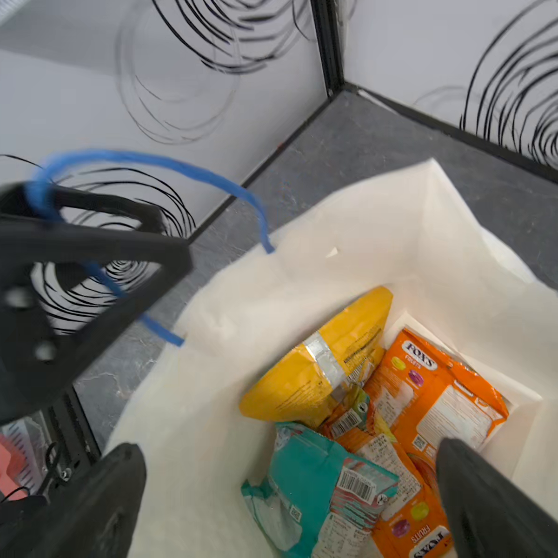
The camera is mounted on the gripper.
Q: With image x growing to the right, if the target is the orange packet seen at (447, 401) and the gripper is at the teal packet seen at (306, 487), is the error (target x minus gripper x) positive or negative?
A: Positive.
Q: Suppose the orange packet seen at (447, 401) and the teal packet seen at (306, 487) trade spots. Would the orange packet seen at (447, 401) then be the one farther right in the image?
A: No.
